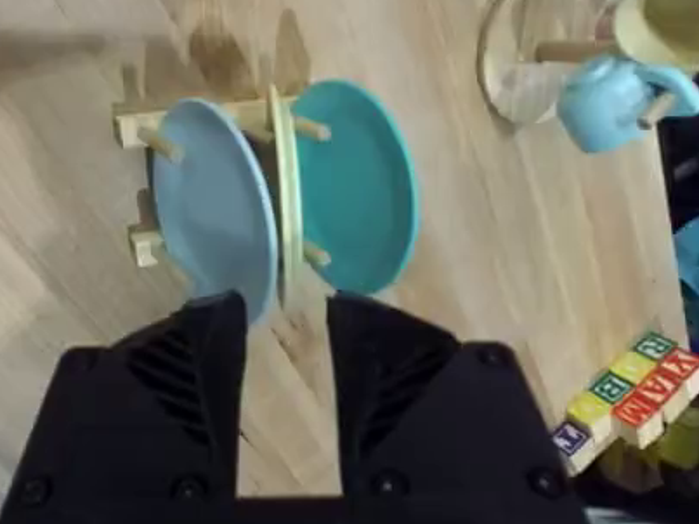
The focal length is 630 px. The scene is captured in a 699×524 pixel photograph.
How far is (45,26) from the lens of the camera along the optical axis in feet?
0.973

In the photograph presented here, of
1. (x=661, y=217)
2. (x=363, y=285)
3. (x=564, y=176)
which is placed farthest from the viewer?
(x=661, y=217)

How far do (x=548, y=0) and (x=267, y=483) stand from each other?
1.290ft

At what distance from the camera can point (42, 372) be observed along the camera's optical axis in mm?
353

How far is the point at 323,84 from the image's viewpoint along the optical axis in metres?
0.328

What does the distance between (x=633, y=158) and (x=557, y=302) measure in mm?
134

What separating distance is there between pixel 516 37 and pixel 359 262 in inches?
8.19

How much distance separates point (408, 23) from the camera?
1.312 ft

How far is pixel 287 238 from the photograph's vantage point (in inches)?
10.95

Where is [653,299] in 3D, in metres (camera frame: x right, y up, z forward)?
(0.289, -0.036, 0.643)

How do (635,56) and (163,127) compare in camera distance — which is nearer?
(163,127)

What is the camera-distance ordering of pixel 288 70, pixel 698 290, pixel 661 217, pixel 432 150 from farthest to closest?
pixel 698 290 > pixel 661 217 > pixel 432 150 > pixel 288 70

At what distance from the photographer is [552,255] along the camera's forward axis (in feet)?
1.787

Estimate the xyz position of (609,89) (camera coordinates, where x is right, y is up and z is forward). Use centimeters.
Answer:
(13.8, 9.3, 35.7)

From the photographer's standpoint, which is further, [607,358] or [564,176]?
[607,358]

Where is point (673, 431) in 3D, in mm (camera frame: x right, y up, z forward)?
(862, -455, 1796)

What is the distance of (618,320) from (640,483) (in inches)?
54.16

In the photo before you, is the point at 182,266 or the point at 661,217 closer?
the point at 182,266

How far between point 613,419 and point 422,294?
10.19 inches

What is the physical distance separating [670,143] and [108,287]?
2.206 m

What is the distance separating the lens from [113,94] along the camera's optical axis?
323 millimetres

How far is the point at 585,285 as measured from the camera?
58.2cm

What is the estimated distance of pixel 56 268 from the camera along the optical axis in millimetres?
338
